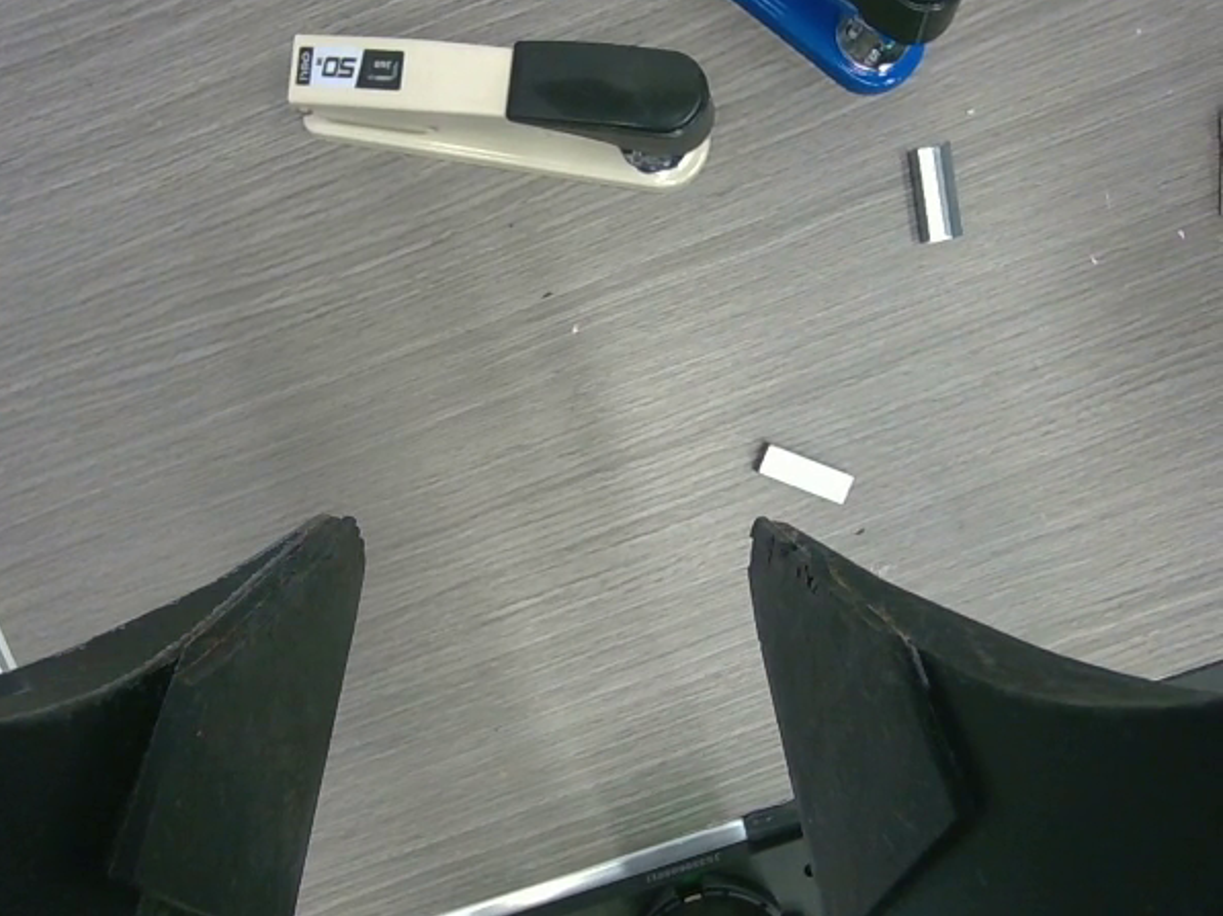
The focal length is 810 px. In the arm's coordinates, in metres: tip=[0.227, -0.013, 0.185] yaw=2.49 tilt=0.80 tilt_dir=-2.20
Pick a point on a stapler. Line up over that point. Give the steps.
Stapler: pixel (619, 115)
Where the gripper would land: (569, 444)
Gap right in the image ~ 0.018 m
Gap up in the image ~ 0.109 m
Image right, in the arm's axes = (cos(yaw), sin(yaw)) = (cos(2.49), sin(2.49)) = (-0.795, 0.606)
Image up, in the arm's axes = (-sin(yaw), cos(yaw)) = (-0.606, -0.795)
Move = gap right * image right + gap up * image up = 0.018 * (-0.795, 0.606) + 0.109 * (-0.606, -0.795) = (-0.080, -0.076) m
New position = tip + move = (0.227, -0.013) + (-0.080, -0.076) = (0.147, -0.089) m
Distance to move = sqrt((-0.080)**2 + (-0.076)**2) = 0.110 m
Already lined up (within 0.02 m)? 0.110 >= 0.02, so no
